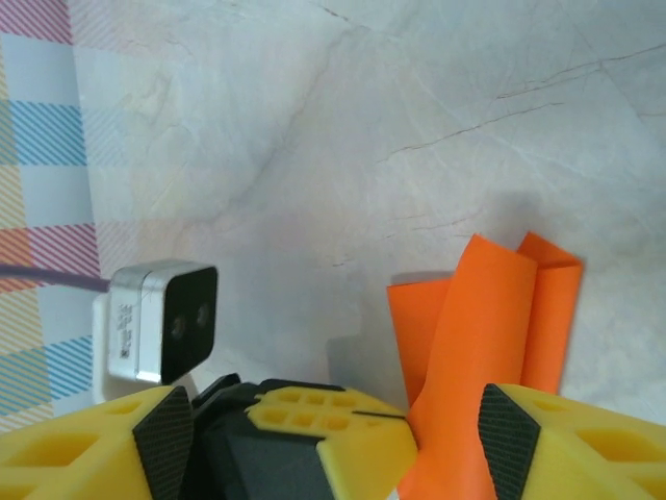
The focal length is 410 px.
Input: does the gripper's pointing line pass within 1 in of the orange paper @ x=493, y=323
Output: nope
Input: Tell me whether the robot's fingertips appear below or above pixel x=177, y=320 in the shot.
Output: The robot's fingertips appear below pixel x=177, y=320 in the shot.
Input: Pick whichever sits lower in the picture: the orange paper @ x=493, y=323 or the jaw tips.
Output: The jaw tips are lower in the picture.
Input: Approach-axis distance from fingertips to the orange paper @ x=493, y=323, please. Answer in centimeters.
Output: About 3.4 cm, forward only.
